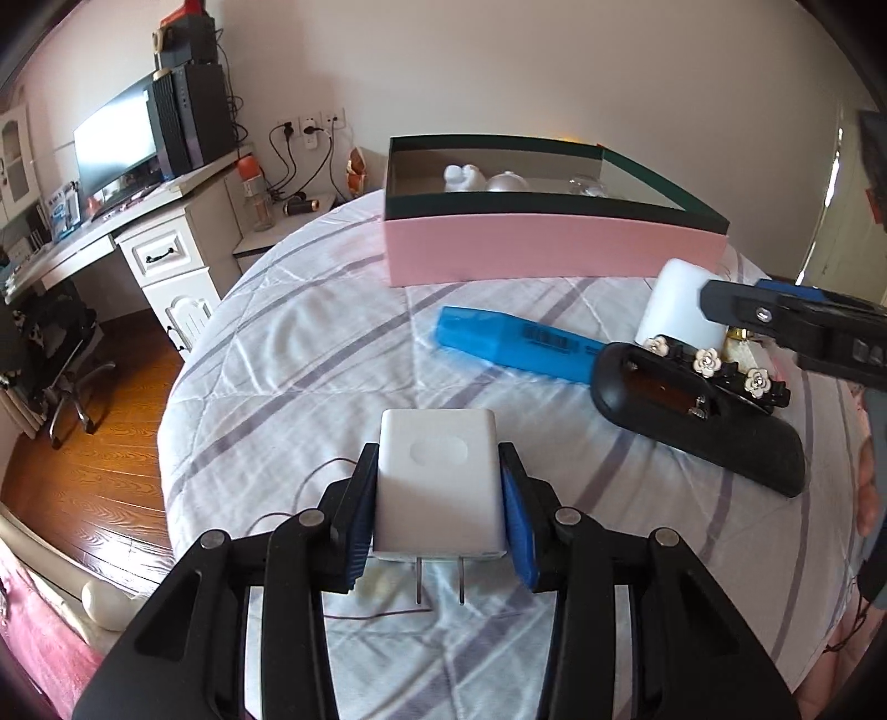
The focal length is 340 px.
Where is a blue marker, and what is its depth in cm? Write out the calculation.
Pixel: (509, 341)
Edge pixels: (511, 367), (525, 319)
Size in pixels = sqrt((525 - 511)^2 + (367 - 319)^2) = 50 px
Actual size ≈ 2.4 cm
Depth = focal length * actual size / size in pixels = 340 * 2.4 / 50 = 16.3 cm
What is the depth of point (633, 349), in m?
0.136
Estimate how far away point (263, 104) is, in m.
0.876
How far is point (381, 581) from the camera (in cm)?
9.5
